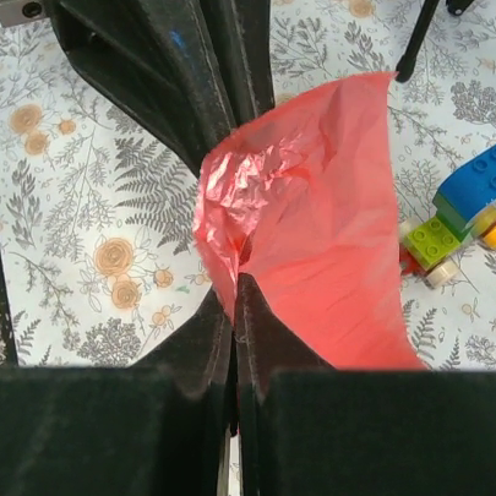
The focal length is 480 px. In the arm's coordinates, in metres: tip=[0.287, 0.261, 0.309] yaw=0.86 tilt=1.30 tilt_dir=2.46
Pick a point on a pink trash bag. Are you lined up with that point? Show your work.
Pink trash bag: at (308, 218)
Going straight down, the gripper lands at: (236, 285)
Error right in the image ~ 0.022 m
Error up in the image ~ 0.013 m
Image right, in the arm's axes = (cos(yaw), sin(yaw)) = (cos(0.86), sin(0.86)) = (0.652, 0.758)
Image up, in the arm's axes = (-sin(yaw), cos(yaw)) = (-0.758, 0.652)
Move = error right * image right + error up * image up = 0.022 * (0.652, 0.758) + 0.013 * (-0.758, 0.652) = (0.004, 0.025) m
New position = tip + move = (0.287, 0.261) + (0.004, 0.025) = (0.291, 0.286) m
Length of the move = sqrt(0.004**2 + 0.025**2) = 0.025 m
Lined up (within 0.02 m)? 0.025 >= 0.02, so no
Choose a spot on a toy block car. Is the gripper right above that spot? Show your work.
Toy block car: at (468, 212)
Going straight down, the gripper lands at: (236, 285)
Error right in the image ~ 0.139 m
Error up in the image ~ 0.101 m
Image right, in the arm's axes = (cos(yaw), sin(yaw)) = (cos(0.86), sin(0.86)) = (0.652, 0.758)
Image up, in the arm's axes = (-sin(yaw), cos(yaw)) = (-0.758, 0.652)
Move = error right * image right + error up * image up = 0.139 * (0.652, 0.758) + 0.101 * (-0.758, 0.652) = (0.014, 0.171) m
New position = tip + move = (0.287, 0.261) + (0.014, 0.171) = (0.301, 0.432) m
Length of the move = sqrt(0.014**2 + 0.171**2) = 0.172 m
Lined up (within 0.02 m)? 0.172 >= 0.02, so no
